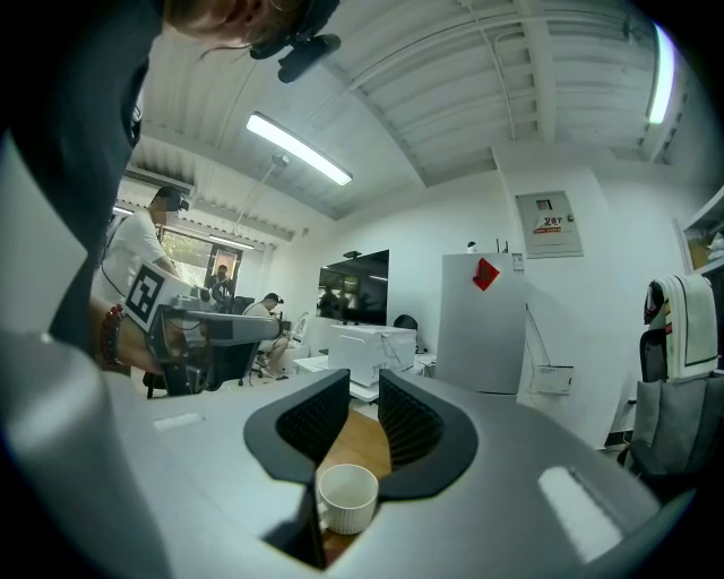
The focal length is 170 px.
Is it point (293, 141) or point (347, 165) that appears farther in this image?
point (347, 165)

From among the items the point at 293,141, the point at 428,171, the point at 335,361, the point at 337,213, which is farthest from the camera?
the point at 337,213

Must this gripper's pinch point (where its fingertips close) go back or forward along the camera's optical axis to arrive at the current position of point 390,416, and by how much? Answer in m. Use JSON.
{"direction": "back", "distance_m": 0.021}

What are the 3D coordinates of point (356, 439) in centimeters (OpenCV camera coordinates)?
(-2.1, 42.3, 37.3)

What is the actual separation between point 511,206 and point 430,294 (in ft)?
3.65

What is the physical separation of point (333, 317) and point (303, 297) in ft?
4.53

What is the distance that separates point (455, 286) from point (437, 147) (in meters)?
1.62

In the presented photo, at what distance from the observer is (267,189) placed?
2.08 meters

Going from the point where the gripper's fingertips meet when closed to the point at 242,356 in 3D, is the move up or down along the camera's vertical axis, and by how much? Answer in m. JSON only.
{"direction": "down", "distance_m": 0.031}

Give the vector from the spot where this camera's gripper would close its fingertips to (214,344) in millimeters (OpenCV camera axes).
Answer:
(-142, 5, 25)

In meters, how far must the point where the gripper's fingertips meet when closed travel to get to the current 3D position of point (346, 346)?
0.72

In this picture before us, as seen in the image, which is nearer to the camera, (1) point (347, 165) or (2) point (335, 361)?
(2) point (335, 361)

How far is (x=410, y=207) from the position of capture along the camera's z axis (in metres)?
2.01

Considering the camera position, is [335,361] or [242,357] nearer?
[242,357]

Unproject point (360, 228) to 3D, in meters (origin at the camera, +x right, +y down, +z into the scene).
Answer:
(-0.062, -0.865, 2.512)

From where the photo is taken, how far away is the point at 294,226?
3.67 meters

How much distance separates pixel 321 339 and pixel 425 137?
9.680 feet

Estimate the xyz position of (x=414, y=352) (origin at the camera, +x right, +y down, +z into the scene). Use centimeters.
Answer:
(30.3, 40.3, 96.4)

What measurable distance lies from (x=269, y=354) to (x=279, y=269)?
2723 mm

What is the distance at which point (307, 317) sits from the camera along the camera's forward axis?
2754 mm

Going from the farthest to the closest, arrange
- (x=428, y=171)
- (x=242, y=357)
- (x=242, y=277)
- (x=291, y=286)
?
(x=242, y=277)
(x=291, y=286)
(x=428, y=171)
(x=242, y=357)

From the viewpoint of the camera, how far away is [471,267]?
94.0 centimetres

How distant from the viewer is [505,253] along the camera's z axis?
0.84 meters

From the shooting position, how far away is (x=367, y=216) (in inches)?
97.60

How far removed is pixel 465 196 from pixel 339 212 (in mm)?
2106

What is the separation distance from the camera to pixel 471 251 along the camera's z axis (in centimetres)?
105.7

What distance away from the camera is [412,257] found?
187.0 centimetres
